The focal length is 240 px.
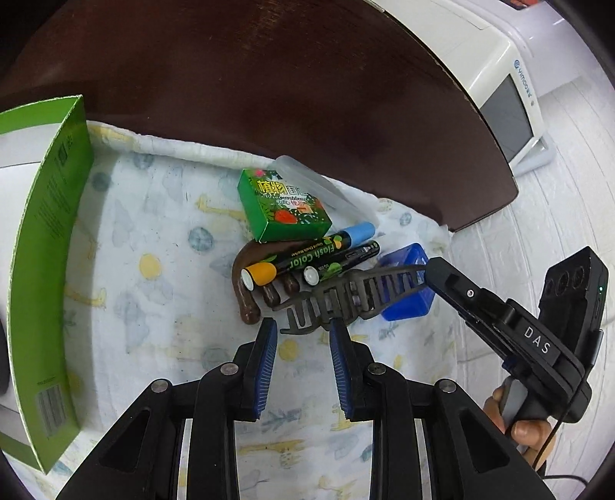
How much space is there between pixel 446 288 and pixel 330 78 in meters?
0.155

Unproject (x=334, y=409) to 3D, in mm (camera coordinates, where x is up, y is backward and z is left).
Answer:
(-120, -166, -23)

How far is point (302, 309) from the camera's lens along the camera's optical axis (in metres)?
0.151

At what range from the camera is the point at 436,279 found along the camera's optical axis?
0.149 metres

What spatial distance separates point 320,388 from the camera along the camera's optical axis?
0.167 metres

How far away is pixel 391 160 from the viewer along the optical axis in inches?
7.24

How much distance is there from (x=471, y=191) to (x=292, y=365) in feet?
0.916

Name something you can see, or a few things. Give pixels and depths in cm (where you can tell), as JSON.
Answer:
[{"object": "tall open green box", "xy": [50, 230]}, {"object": "clear tube", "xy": [315, 180]}, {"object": "dark brown tabletop", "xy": [268, 77], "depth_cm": 10.4}, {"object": "white appliance", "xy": [499, 89]}, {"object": "giraffe-print cloth", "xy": [153, 239], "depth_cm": 13.3}, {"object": "blue box", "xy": [407, 303]}]

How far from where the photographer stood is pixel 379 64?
0.318 feet

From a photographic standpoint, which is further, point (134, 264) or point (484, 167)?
point (484, 167)

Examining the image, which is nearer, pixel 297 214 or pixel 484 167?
pixel 297 214

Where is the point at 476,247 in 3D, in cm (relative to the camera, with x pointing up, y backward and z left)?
(2.6, -33.4, -29.8)

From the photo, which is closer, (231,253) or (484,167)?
(231,253)

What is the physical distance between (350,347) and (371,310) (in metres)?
0.067

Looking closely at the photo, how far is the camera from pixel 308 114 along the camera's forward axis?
0.135 m

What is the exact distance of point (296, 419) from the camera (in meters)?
0.148

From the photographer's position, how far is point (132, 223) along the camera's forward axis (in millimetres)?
126

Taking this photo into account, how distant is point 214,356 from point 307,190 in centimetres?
13.7
